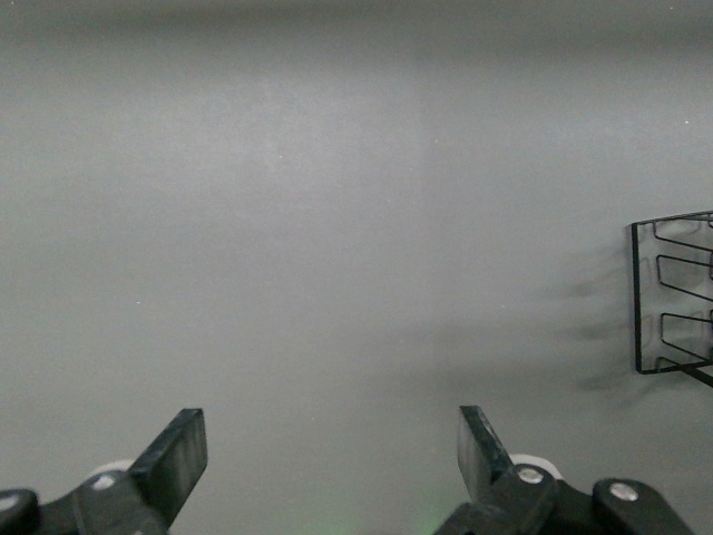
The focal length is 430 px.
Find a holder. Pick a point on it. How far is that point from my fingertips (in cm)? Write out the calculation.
Where the fingertips would meet: pixel (332, 435), depth ≈ 16.4 cm
Holder: pixel (668, 297), depth ≈ 62.7 cm
Ahead = object depth - fingertip depth = 62.7 - 16.4 = 46.3 cm
Right of the fingertips ≈ 46.3 cm
Down from the fingertips ≈ -2.6 cm
Total distance = √(ahead² + right² + down²) = √(46.3² + 46.3² + (-2.6)²) = 65.5 cm
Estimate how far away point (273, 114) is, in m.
0.606
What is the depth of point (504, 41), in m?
0.586
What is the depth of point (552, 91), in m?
0.593
